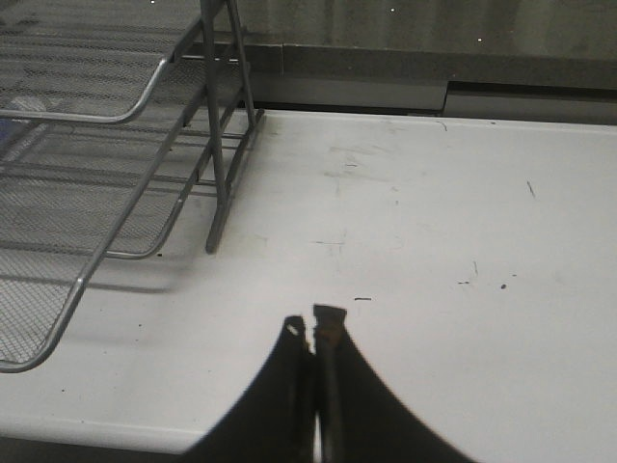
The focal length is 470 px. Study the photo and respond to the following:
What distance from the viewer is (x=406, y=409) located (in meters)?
0.073

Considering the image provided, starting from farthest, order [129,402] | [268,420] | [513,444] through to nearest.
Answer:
1. [129,402]
2. [513,444]
3. [268,420]

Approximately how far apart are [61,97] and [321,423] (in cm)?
36.7

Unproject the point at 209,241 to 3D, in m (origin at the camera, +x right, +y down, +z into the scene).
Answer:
(-0.094, 0.021, 0.467)

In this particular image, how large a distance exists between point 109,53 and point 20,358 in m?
0.280

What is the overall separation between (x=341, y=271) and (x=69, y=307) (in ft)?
0.793

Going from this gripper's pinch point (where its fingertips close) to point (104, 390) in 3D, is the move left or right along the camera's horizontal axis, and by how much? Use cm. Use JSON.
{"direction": "left", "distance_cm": 15.1}

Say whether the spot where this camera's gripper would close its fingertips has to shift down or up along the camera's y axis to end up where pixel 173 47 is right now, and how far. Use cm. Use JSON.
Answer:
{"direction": "up", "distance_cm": 16.5}

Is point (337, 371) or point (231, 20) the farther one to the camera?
point (231, 20)

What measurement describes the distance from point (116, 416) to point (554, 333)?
345mm

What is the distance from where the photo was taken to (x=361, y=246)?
1.546ft

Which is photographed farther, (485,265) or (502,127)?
(502,127)

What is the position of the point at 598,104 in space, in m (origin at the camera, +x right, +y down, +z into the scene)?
(0.386, -0.153, 0.633)

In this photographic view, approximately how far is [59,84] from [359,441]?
0.410 metres

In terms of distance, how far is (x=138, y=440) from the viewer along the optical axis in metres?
0.329

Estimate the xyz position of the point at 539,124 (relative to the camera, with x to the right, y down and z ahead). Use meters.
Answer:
(0.317, -0.129, 0.648)

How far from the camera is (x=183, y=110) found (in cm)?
39.9

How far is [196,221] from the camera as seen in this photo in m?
0.499

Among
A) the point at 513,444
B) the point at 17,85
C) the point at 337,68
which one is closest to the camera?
the point at 513,444

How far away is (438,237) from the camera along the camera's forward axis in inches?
18.93

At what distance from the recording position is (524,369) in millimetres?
367

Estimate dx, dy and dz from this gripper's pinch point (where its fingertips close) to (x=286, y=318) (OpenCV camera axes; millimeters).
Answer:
(-19, 51, 283)

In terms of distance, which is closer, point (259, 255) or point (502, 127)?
point (259, 255)

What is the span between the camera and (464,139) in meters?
0.622

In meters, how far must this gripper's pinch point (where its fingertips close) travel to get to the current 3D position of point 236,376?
0.267

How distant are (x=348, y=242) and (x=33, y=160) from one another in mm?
383

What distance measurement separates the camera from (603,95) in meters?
0.624
